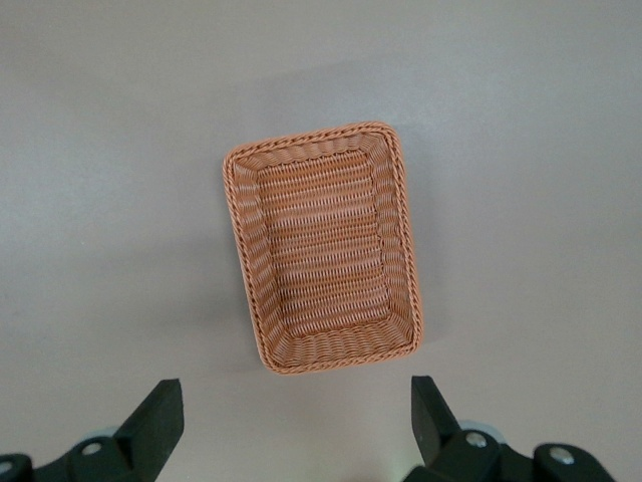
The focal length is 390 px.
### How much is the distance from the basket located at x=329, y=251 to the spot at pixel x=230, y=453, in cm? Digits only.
40.0

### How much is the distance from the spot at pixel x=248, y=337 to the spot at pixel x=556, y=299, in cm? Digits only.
49.9

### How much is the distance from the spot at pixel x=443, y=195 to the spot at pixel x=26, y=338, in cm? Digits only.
72.0

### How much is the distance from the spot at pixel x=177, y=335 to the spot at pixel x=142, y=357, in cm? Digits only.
7.2

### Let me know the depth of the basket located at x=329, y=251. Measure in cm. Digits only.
60.6

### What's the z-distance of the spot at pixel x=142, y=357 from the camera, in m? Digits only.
0.645

